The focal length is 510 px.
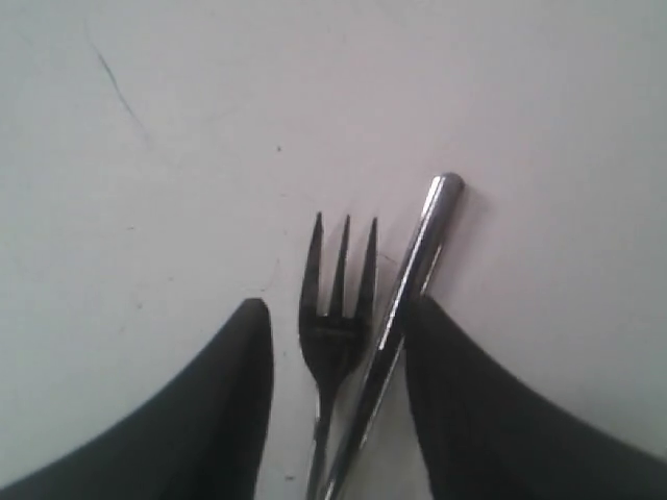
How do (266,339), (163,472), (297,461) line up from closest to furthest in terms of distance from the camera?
(163,472), (266,339), (297,461)

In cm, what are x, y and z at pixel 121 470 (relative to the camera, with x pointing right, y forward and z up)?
(-2.5, 6.2, -2.9)

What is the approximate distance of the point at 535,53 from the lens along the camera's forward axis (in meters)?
0.171

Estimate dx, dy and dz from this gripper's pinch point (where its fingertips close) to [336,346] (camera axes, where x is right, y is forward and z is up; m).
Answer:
(0.002, 0.029, -0.002)

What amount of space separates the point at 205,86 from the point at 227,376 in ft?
0.357

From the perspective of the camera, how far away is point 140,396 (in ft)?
0.526

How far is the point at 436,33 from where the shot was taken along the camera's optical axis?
17.0cm

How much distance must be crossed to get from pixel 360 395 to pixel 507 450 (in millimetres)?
84

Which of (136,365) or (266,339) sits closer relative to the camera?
(266,339)

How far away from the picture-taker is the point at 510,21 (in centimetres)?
17.2

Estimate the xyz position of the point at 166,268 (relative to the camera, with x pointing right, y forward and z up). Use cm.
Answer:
(-5.3, 16.3, -1.2)

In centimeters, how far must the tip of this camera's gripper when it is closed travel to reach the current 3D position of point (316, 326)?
3.1

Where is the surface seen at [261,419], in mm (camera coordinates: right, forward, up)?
(-15, 110, -40)

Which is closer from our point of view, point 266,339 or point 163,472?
point 163,472

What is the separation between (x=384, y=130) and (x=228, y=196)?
0.055m

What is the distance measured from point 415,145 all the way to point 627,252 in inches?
3.02

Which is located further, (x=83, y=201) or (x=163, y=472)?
(x=83, y=201)

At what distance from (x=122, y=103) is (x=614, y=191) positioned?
0.532ft

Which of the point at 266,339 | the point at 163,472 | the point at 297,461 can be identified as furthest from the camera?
the point at 297,461

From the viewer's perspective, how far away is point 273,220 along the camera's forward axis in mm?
164

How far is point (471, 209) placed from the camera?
0.544 ft

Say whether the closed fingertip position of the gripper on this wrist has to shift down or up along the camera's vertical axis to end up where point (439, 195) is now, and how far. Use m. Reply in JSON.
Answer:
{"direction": "up", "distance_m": 0.043}

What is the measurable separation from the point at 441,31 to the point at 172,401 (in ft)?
0.466

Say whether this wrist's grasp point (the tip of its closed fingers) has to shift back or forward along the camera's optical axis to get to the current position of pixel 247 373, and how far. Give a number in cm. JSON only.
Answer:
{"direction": "back", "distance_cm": 2.6}

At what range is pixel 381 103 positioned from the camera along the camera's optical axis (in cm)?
16.8

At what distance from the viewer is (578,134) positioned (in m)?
0.169

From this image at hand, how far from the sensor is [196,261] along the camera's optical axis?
0.163 m
